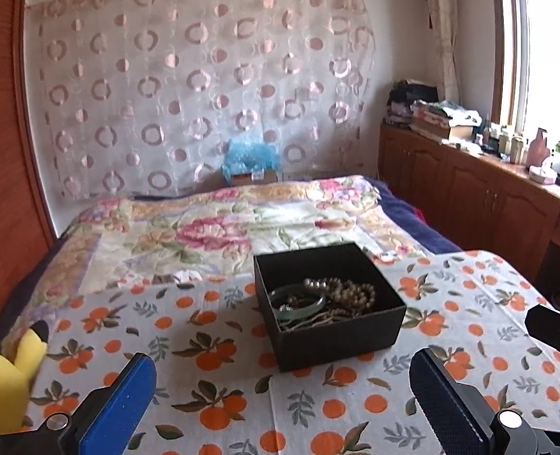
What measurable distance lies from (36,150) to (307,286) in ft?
7.352

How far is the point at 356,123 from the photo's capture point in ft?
7.111

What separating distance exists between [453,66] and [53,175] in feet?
9.288

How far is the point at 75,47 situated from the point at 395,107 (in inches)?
88.08

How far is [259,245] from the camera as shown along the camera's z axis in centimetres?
106.0

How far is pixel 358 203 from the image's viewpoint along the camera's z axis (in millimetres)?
1385

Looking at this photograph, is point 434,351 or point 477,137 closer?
point 434,351

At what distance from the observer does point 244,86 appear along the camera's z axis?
194.1cm

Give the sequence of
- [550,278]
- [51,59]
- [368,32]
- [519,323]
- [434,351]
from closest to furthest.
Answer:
[434,351] → [519,323] → [550,278] → [51,59] → [368,32]

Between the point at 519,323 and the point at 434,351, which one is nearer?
the point at 434,351

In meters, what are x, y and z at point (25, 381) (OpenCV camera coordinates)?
(-0.513, 0.284, 0.420)

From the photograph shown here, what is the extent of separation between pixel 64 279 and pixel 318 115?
6.038 ft

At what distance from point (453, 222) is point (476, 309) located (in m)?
1.472

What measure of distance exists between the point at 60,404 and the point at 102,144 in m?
2.003

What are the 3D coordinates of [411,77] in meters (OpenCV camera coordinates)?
(0.990, -1.175, 2.094)

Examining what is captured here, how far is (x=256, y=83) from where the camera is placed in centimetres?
194.8

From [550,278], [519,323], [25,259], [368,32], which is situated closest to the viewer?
[519,323]

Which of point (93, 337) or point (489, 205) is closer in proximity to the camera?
point (93, 337)

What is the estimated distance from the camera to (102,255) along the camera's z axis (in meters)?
0.962

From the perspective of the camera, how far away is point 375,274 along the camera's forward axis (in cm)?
33.5

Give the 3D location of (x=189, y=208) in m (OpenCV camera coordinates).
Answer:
(-0.394, -0.089, 1.348)

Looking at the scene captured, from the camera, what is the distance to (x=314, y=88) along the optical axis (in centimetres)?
200.9

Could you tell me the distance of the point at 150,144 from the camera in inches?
75.66
